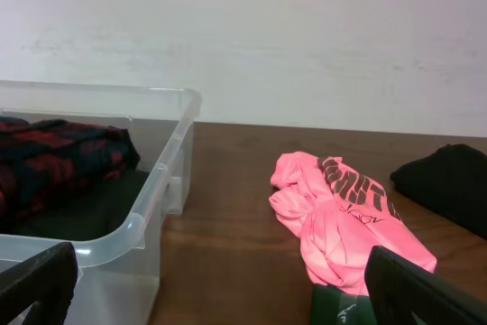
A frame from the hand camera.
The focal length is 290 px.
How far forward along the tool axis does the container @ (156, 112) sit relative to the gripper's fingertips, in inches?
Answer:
11.9 in
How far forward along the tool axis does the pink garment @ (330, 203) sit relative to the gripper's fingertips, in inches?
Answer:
8.3 in
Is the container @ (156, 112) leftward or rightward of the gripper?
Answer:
left
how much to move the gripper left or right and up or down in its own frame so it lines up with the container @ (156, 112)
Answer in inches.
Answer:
3.4 in to the left / 1.2 in down
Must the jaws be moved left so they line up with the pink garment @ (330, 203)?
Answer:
no
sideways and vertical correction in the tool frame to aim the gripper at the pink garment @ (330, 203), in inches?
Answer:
4.8 in to the right / 4.3 in down
